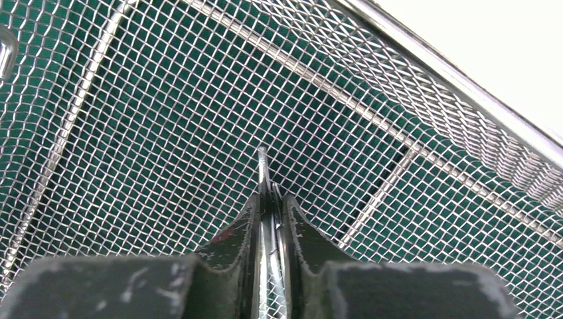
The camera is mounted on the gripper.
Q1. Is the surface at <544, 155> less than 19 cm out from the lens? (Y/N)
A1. Y.

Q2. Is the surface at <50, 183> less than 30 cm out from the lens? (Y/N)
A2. Y.

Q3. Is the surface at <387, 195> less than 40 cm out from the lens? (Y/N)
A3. Y.

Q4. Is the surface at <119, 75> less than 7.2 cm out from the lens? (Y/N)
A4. N.

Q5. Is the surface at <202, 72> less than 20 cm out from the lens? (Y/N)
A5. Y.

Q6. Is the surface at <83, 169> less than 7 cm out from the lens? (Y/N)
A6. N.

